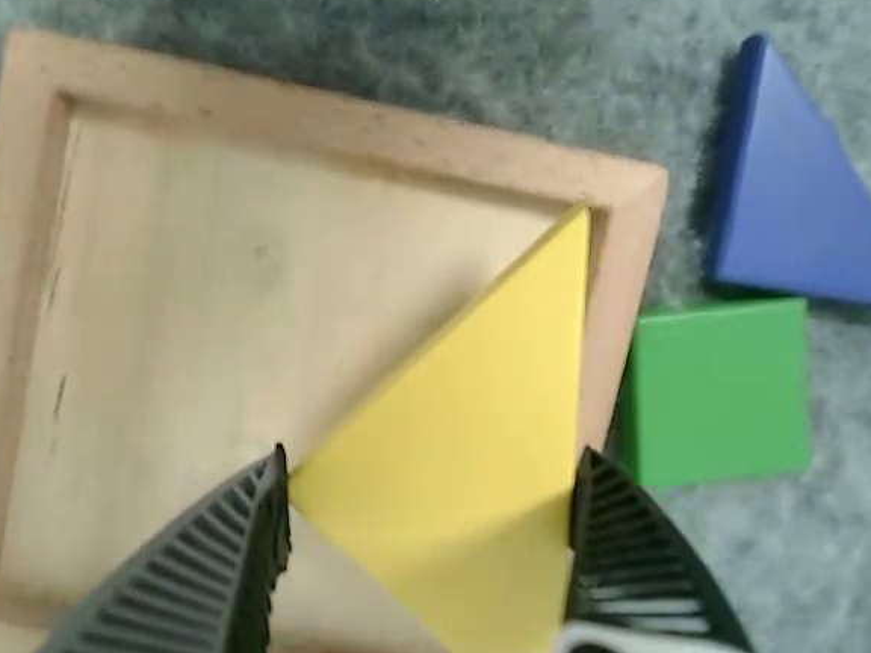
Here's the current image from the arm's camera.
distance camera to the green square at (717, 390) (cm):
14.1
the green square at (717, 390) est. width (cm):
3.8
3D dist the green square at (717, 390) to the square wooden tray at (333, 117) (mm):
95
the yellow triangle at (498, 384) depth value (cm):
10.3
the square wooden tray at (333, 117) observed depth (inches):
4.9
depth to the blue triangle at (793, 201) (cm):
13.2
